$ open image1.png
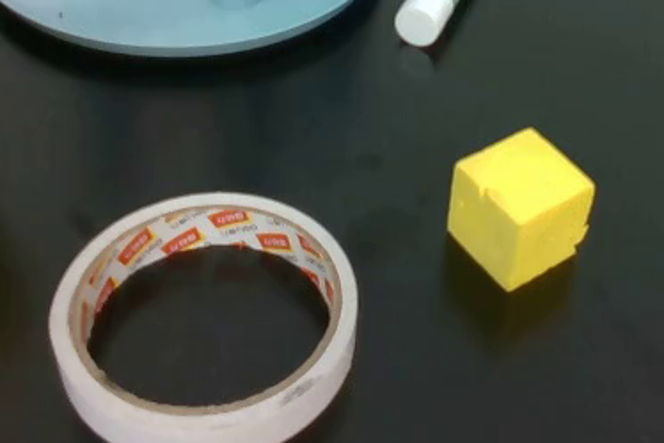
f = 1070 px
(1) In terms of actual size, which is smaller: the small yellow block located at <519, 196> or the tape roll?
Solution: small yellow block
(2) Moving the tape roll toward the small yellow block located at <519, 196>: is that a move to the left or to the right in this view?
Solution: right
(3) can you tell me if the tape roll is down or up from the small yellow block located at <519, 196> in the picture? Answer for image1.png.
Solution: down
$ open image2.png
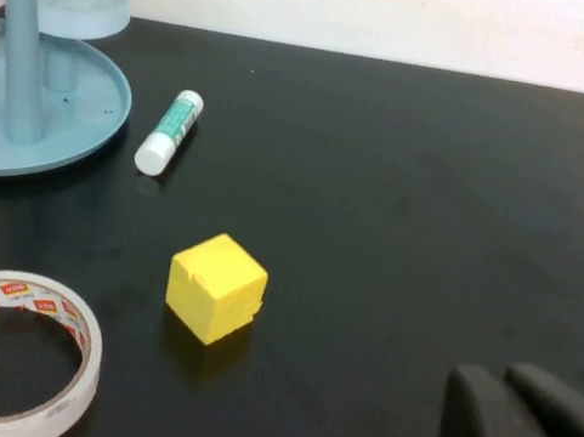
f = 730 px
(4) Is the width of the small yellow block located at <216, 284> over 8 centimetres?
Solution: No
